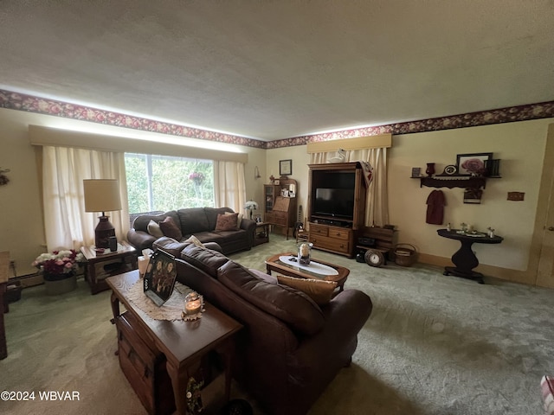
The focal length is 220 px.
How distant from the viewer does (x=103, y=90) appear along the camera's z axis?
2580mm

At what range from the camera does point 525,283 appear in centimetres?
314

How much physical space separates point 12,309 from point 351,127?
548cm

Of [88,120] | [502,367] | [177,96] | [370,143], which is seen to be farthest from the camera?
[370,143]

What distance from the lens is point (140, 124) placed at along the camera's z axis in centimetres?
376

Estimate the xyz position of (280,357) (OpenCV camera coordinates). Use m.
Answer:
(0.02, 0.76, 1.11)

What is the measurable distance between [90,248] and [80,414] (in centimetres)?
235

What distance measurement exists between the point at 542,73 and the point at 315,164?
2.95 metres

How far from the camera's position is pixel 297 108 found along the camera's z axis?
3.16m

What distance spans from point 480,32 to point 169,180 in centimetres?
465

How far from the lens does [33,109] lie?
9.21 feet

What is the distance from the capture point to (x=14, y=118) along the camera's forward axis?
272 centimetres

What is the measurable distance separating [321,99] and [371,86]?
63 centimetres

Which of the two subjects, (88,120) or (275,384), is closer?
(275,384)

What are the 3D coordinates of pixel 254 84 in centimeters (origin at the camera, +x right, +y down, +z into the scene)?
(-24, -135, 238)

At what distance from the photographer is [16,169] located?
2.79 metres

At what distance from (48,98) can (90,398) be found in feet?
11.7

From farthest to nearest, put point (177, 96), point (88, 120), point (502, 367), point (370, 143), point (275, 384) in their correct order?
point (370, 143) > point (88, 120) > point (177, 96) > point (502, 367) > point (275, 384)

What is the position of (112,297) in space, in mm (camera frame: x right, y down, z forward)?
(-1345, 742, 1788)

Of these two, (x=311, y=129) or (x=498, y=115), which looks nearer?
(x=498, y=115)

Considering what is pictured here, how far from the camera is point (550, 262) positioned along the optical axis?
2998 mm

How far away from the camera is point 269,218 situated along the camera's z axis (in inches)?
225
